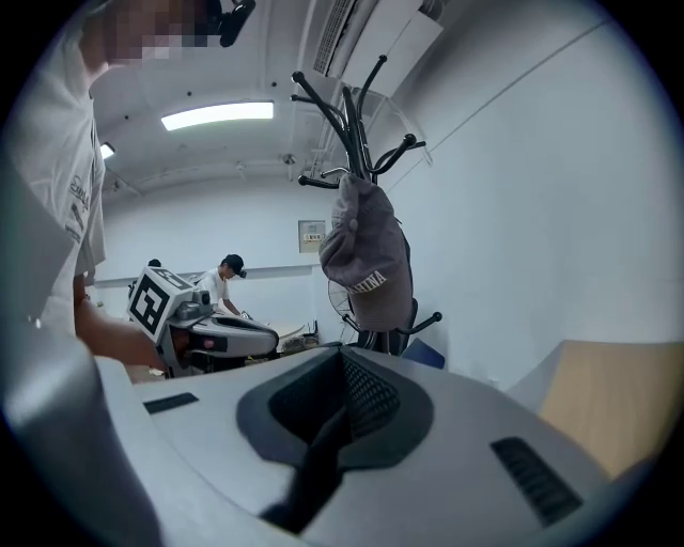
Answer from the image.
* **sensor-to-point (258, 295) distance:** 221.3 centimeters.
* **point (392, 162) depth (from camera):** 25.2 centimeters.
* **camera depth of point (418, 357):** 68.4 centimeters.
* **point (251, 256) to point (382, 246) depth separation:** 198.5 centimeters.
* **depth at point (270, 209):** 236.8 centimeters.
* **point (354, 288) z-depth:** 22.9 centimeters.
